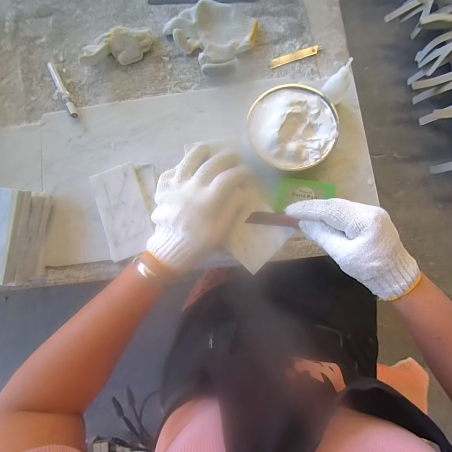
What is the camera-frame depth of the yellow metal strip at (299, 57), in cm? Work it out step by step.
Edge pixels: (269, 65), (322, 48)
Real size parallel to the image plane ≈ 10.7 cm
Apparent size = sqrt((322 - 269)^2 + (65 - 48)^2) = 56 px
Focal length ≈ 240 px
Depth = focal length * real size / apparent size = 240 * 10.7 / 56 = 45.9 cm
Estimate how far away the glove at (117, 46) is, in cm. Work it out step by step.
Edge pixels: (83, 47), (151, 48)
Real size parallel to the image plane ≈ 13.2 cm
Apparent size = sqrt((151 - 83)^2 + (48 - 47)^2) = 68 px
Depth = focal length * real size / apparent size = 240 * 13.2 / 68 = 46.6 cm
